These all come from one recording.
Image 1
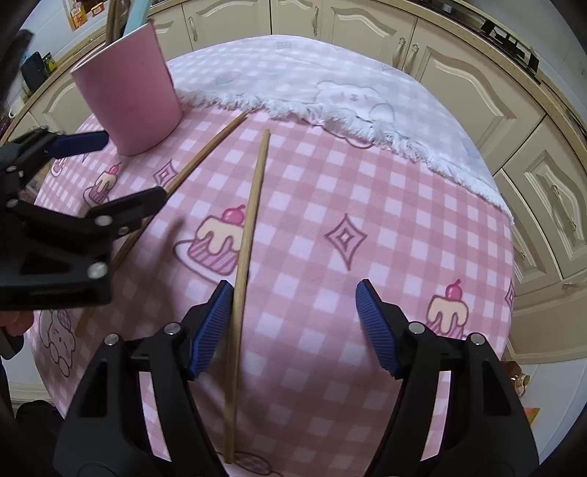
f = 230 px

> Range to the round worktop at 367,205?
Measured from the camera, the round worktop at 367,205 is 14.5 cm away.
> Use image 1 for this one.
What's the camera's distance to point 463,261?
Measured from the camera, point 463,261 is 12.7 cm away.
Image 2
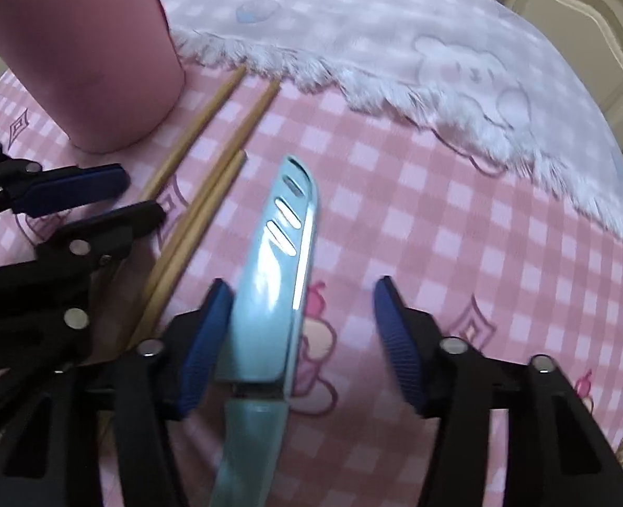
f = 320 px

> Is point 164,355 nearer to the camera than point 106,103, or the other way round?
Of the two, point 106,103 and point 164,355, the one nearest the camera is point 164,355.
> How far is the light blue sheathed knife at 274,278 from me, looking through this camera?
From the look of it, the light blue sheathed knife at 274,278 is 12.0 cm from the camera.
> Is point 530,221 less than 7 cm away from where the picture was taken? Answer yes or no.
no
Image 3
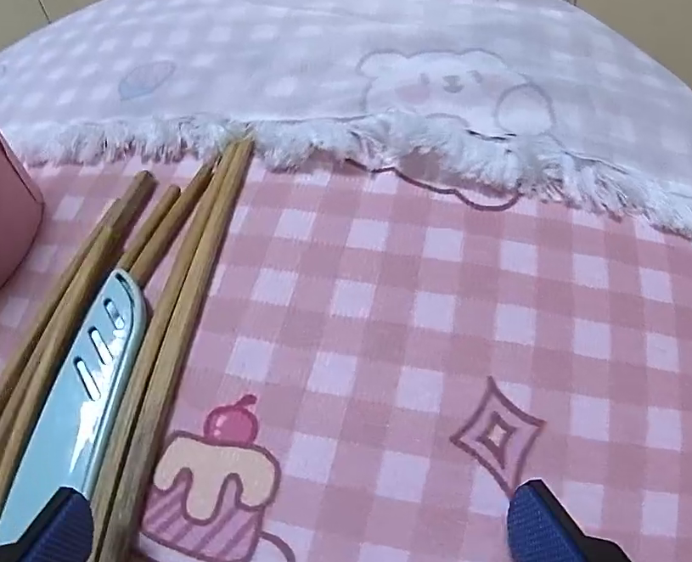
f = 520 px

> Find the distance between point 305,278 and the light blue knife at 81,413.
distance from point 305,278 to the light blue knife at 81,413 is roughly 7.9 cm
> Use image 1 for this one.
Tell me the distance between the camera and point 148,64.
Point 148,64 sits 11.4 cm from the camera.
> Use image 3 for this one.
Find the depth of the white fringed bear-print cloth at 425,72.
The scene depth at the white fringed bear-print cloth at 425,72 is 21.0 cm.
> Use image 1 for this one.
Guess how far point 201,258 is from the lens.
The distance from the camera to point 201,258 is 13.0 cm.
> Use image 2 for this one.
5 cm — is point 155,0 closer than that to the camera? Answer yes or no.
no
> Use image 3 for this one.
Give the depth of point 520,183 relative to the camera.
Seen from the camera, point 520,183 lies at a depth of 17.4 cm.
